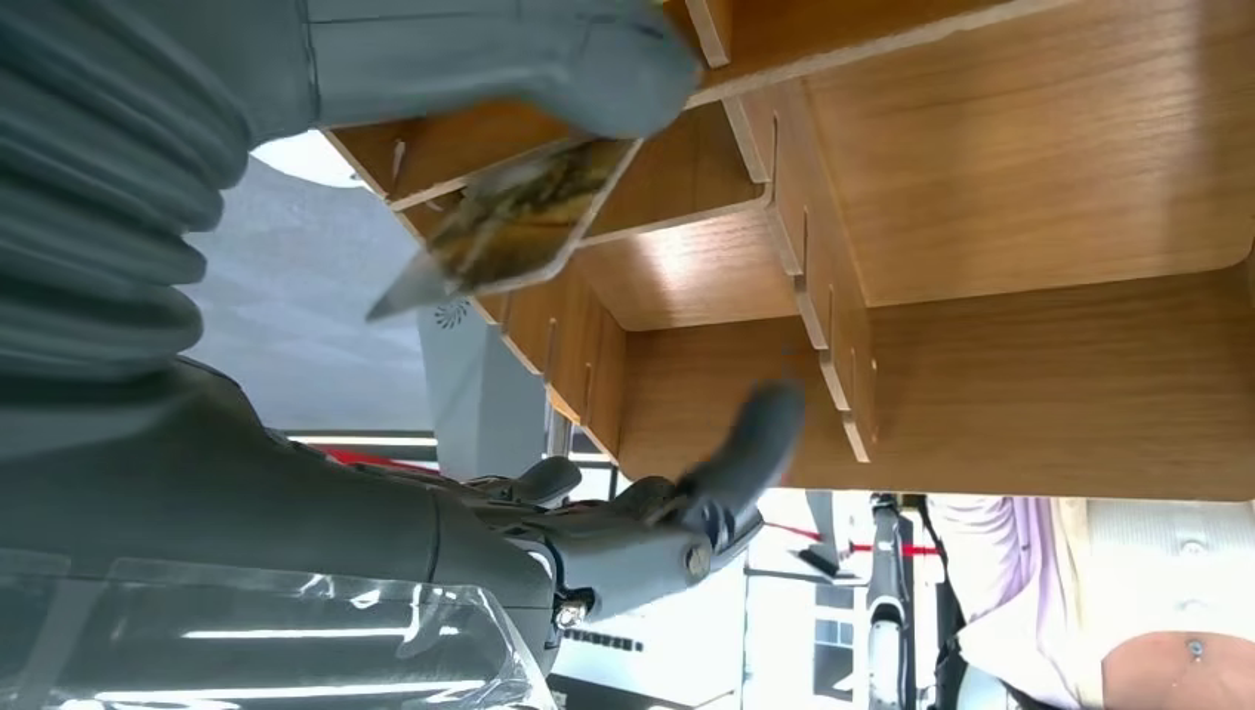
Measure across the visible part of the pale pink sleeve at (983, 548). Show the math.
True span ≈ 8.3 cm
Endpoints: (949, 558), (1020, 538)
Span in the image = sqrt((1020 - 949)^2 + (558 - 538)^2) = 74 px
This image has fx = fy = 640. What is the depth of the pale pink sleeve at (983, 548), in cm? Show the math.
Distance = focal length * true span / span in the image = 640 * 8.3 / 74 = 71.8 cm
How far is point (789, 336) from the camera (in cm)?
22.3
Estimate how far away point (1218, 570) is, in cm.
61.7
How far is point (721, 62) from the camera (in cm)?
11.3
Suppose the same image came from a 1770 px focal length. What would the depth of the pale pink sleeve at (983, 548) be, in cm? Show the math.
Distance = focal length * true span / span in the image = 1770 * 8.3 / 74 = 198.5 cm
